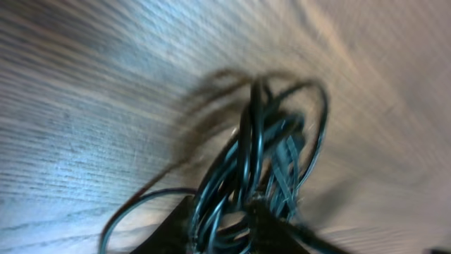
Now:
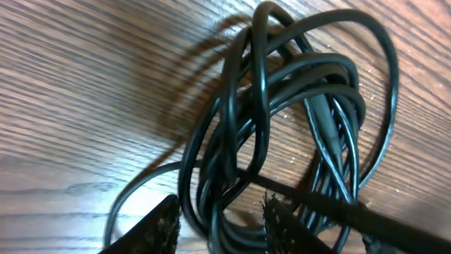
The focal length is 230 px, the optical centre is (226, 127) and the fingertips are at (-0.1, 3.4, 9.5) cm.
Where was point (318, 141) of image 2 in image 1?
[273, 163]
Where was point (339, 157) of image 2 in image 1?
[285, 173]
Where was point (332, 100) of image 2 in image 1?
[287, 140]
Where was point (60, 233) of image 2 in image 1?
out of view
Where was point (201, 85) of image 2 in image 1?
[191, 123]
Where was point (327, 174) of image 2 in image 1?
[277, 184]
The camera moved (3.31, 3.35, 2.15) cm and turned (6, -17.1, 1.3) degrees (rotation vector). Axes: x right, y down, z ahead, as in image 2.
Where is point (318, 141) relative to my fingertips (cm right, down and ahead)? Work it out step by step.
In image 1: (273, 163)
Lens distortion: small
Without the rotation = (273, 163) rotated by (-6, 17.1, -1.3) degrees = (355, 192)
Parallax in y = 192 − 141 = 51 px
Pixels from centre = 192 − 127 = 65 px
Depth = (focal length × move down − pixels from centre × move ahead) / parallax = (230 × 3.35 − 65 × 2.15) / 51 = (770.5 − 139.75) / 51 = 630.75 / 51 = 12.4 cm
Right of the camera = (x − centre x) × depth / focal length = (318 − 226) × 12.4 / 230 = 5.0 cm
Down from the camera = (y − centre y) × depth / focal length = (141 − 127) × 12.4 / 230 = 0.8 cm
Offset = (right, down, depth) − fingertips = (5.0, 0.8, 12.4) − (-0.1, 3.4, 9.5) = (5.1, -2.6, 2.9) cm
Between the fingers? no
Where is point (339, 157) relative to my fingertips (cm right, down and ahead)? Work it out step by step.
In image 1: (285, 173)
Lens distortion: small
Without the rotation = (285, 173) rotated by (-6, 17.1, -1.3) degrees = (372, 205)
Parallax in y = 205 − 157 = 48 px
Pixels from centre = 205 − 127 = 78 px
Depth = (focal length × move down − pixels from centre × move ahead) / parallax = (230 × 3.35 − 78 × 2.15) / 48 = (770.5 − 167.7) / 48 = 602.8 / 48 = 12.6 cm
Right of the camera = (x − centre x) × depth / focal length = (339 − 226) × 12.6 / 230 = 6.2 cm
Down from the camera = (y − centre y) × depth / focal length = (157 − 127) × 12.6 / 230 = 1.6 cm
Offset = (right, down, depth) − fingertips = (6.2, 1.6, 12.6) − (-0.1, 3.4, 9.5) = (6.3, -1.8, 3.1) cm
Between the fingers? no
